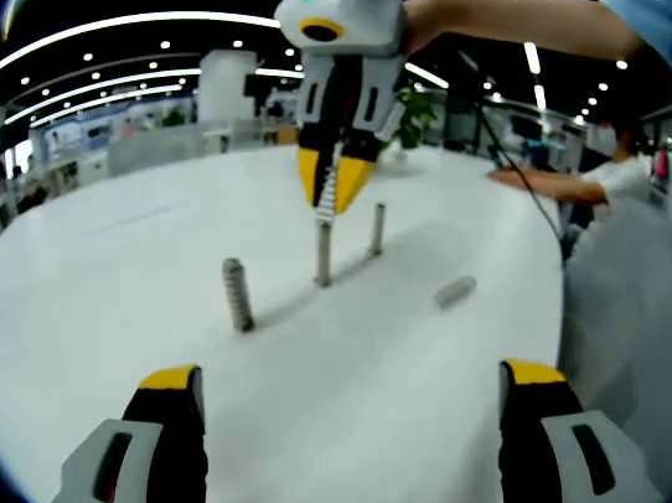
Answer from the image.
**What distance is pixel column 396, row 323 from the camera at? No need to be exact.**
20 cm

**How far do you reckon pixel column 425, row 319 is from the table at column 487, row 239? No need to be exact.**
22 cm

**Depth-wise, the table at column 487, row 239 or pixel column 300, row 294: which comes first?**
Pixel column 300, row 294

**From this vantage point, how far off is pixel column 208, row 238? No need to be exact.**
31 cm

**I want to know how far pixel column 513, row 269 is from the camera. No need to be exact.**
28 cm

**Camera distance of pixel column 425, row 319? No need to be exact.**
20 cm

